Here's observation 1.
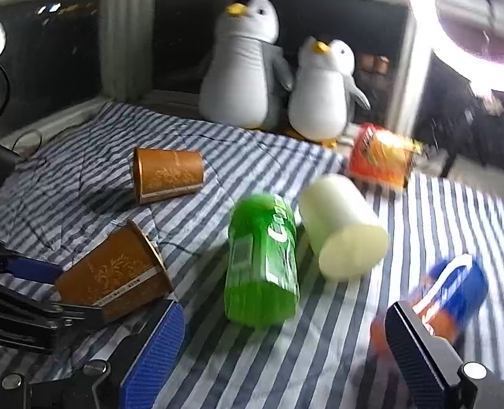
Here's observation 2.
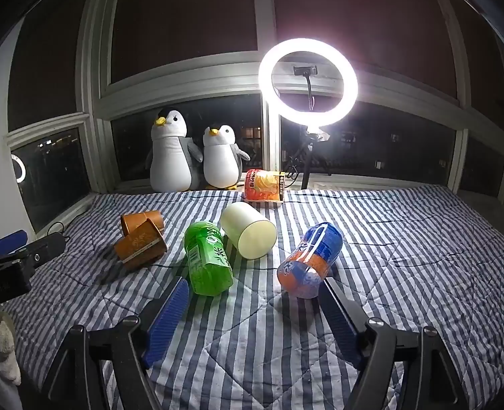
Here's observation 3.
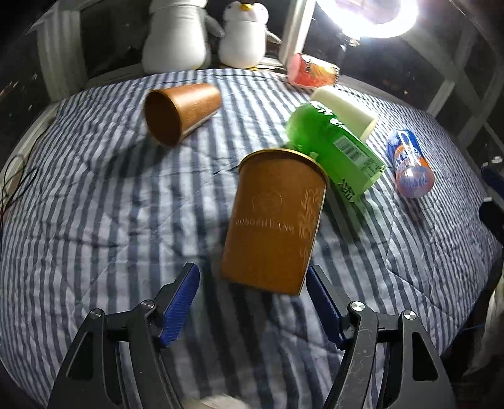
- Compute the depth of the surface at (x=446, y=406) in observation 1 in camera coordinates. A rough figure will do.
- About 58 millimetres.
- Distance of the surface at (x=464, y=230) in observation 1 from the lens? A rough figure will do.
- That's 385 millimetres.
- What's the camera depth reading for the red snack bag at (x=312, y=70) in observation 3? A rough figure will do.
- It's about 312 millimetres away.
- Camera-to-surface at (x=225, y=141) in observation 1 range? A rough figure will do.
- I'd estimate 578 millimetres.
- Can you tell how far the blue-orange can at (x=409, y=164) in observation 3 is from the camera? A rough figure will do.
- The camera is 205 millimetres from the blue-orange can at (x=409, y=164) in observation 3.
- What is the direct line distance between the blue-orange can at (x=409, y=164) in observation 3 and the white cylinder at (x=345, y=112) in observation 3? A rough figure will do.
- Estimated: 121 millimetres.
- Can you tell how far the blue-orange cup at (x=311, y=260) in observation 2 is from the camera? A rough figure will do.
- Approximately 252 millimetres.
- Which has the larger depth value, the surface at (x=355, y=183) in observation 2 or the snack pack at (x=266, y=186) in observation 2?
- The more distant is the surface at (x=355, y=183) in observation 2.
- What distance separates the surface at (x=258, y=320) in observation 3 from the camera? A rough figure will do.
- I'd say 132 millimetres.
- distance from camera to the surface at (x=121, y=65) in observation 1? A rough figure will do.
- Close to 789 millimetres.
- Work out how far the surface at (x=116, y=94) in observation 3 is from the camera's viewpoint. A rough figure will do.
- Maybe 277 millimetres.
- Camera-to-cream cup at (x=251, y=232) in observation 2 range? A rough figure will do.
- 329 millimetres or so.
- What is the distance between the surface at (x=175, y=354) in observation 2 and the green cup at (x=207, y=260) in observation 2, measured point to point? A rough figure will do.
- Around 132 millimetres.
